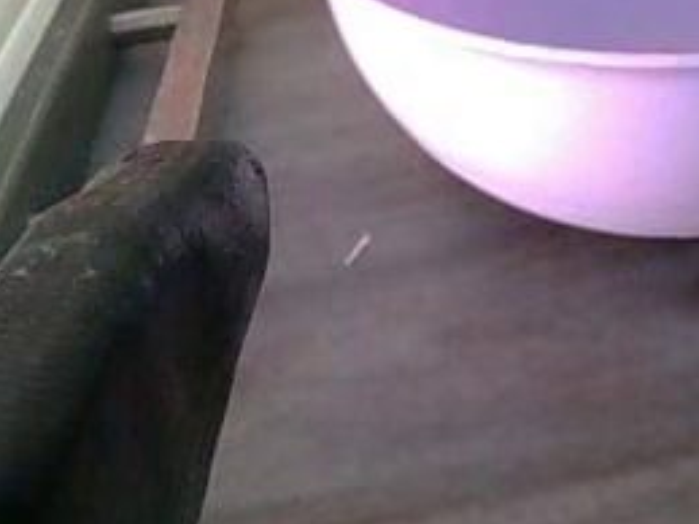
Work out how far the spot at pixel [665, 355] is from the camera's viewpoint.
(A) 11 cm (B) 19 cm
Answer:
(B)
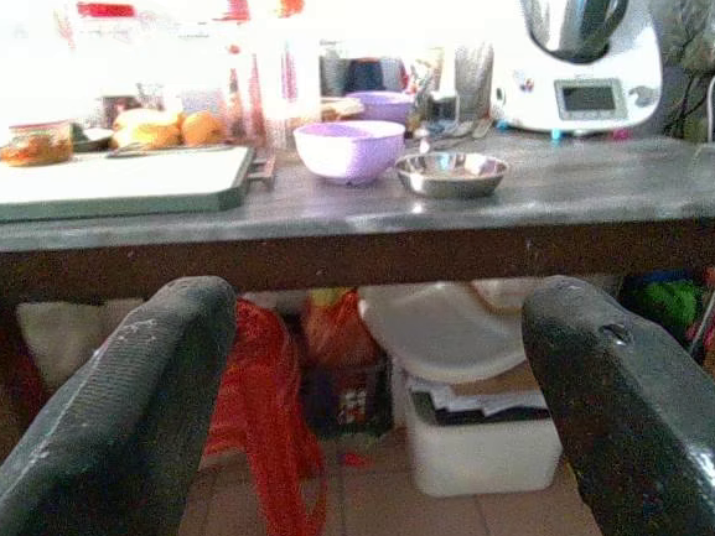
Work out how far the spot at pixel [141, 229] is from the camera's viewpoint.
(A) 174 cm (B) 50 cm (C) 76 cm (D) 115 cm
Answer:
(B)
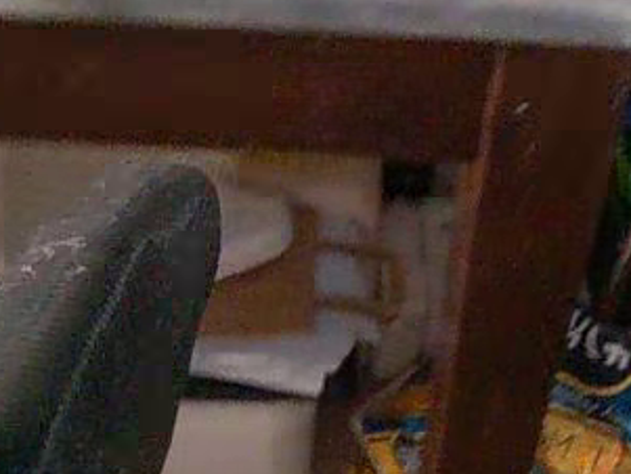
Work out how far the spot at pixel [273, 229] is from the camera's viewpoint.
(A) 204 cm (B) 312 cm (C) 88 cm (D) 134 cm
Answer:
(C)
